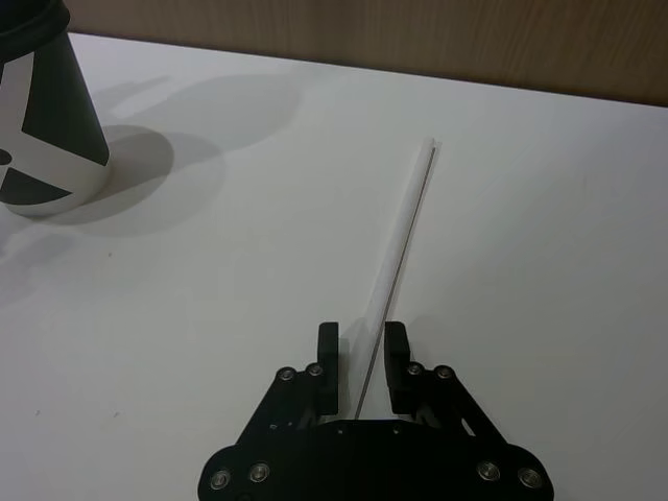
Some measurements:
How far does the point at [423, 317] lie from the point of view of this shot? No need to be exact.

roughly 186mm

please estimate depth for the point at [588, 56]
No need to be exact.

roughly 283mm

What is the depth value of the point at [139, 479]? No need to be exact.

roughly 144mm

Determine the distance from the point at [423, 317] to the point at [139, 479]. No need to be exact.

roughly 127mm

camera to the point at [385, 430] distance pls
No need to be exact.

roughly 111mm

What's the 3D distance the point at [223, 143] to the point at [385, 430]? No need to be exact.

roughly 217mm

